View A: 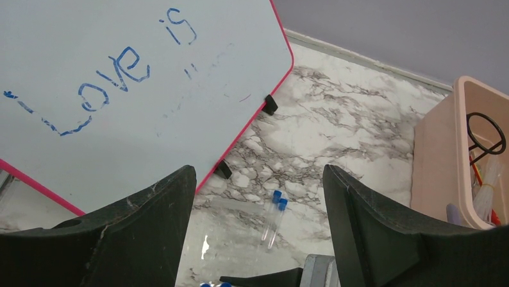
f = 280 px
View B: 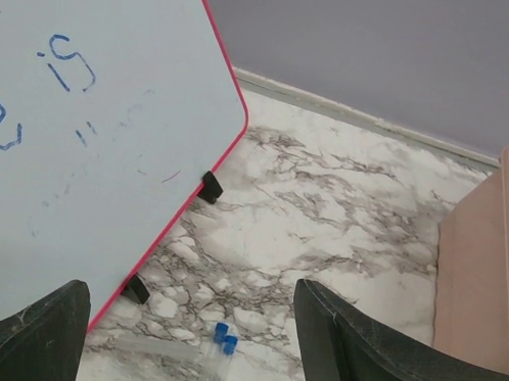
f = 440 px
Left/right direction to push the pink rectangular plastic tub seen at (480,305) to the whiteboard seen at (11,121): left.
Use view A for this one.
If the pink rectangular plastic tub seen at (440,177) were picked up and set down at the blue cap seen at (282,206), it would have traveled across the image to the left.
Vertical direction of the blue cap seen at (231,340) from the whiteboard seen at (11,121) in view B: down
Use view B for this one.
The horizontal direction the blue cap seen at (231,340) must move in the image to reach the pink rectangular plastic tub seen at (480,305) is right.
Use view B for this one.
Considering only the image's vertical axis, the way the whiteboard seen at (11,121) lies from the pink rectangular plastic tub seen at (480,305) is up.
